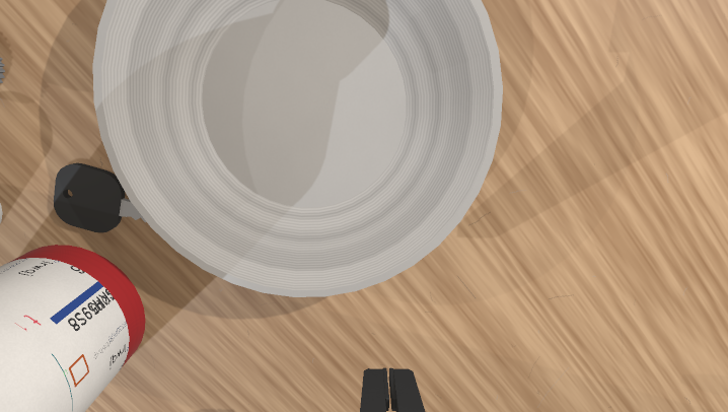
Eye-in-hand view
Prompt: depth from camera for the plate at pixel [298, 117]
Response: 17.8 centimeters

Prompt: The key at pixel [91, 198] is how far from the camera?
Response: 18.9 centimeters

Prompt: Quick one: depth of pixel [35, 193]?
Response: 19.2 centimeters

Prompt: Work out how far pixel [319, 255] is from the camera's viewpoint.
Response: 18.2 centimeters

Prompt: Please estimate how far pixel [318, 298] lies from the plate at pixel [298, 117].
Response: 8.1 centimeters

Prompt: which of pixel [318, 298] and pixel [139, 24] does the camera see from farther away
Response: pixel [318, 298]

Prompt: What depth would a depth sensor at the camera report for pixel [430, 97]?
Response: 17.0 centimeters

